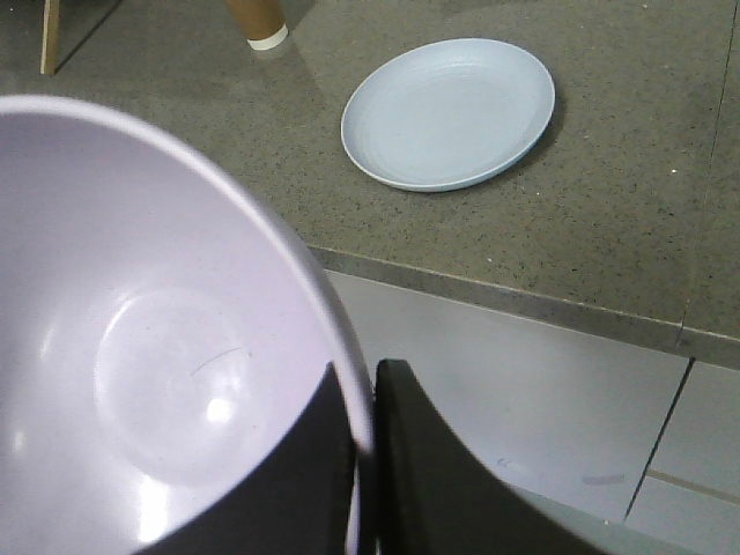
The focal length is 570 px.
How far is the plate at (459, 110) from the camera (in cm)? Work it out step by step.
True size: about 21.6 cm
Endpoints: (346, 149), (552, 80)
Size in the image = sqrt((552 - 346)^2 + (149 - 80)^2) = 217 px
Distance = focal length * true size / size in the image = 570 * 21.6 / 217 = 56.7 cm
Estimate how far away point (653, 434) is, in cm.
61.7
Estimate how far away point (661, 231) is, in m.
0.476
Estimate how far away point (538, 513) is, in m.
0.067
